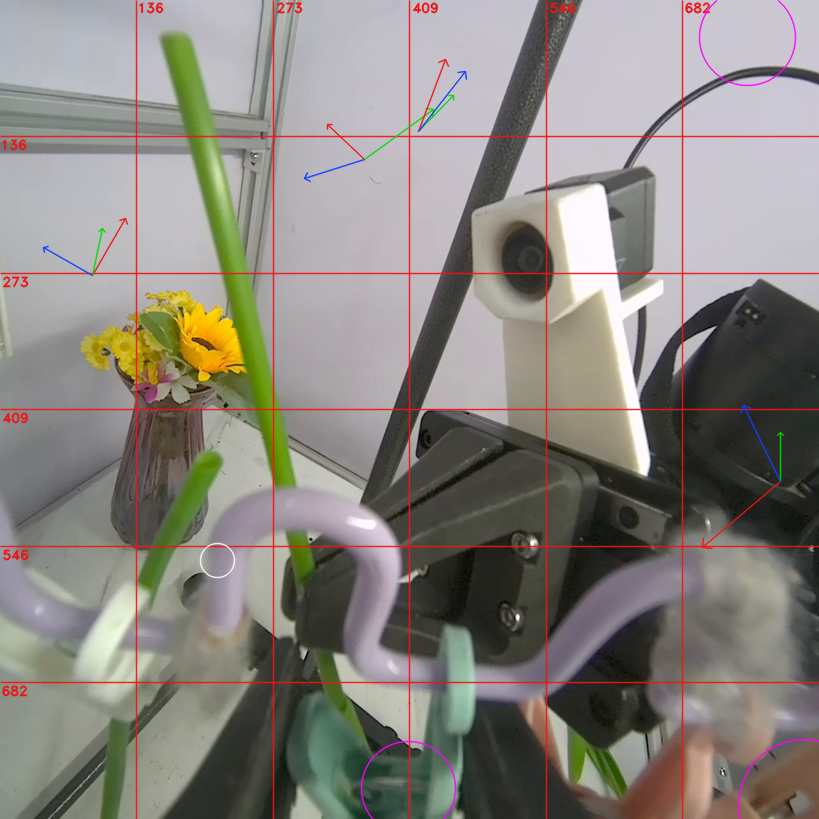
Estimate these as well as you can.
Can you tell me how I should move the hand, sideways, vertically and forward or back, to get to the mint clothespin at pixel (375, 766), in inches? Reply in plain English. Move the gripper 0.1 inches to the left, 0.4 inches down and 0.5 inches back.
